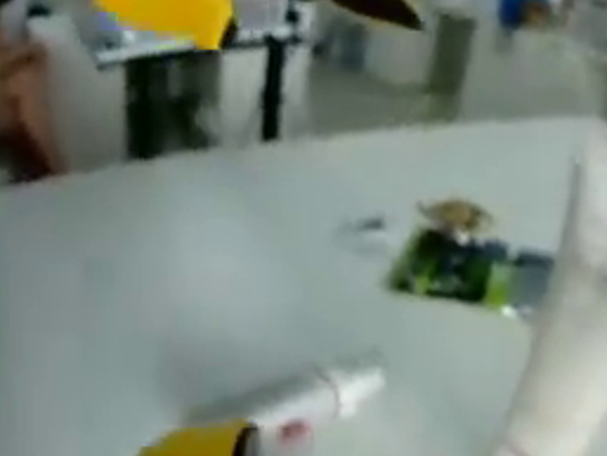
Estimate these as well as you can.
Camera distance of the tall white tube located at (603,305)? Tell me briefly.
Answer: Close to 16 cm.
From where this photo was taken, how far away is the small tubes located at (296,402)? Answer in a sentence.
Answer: It's roughly 26 cm from the lens.
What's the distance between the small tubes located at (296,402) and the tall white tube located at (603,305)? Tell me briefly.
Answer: 16 cm or so.
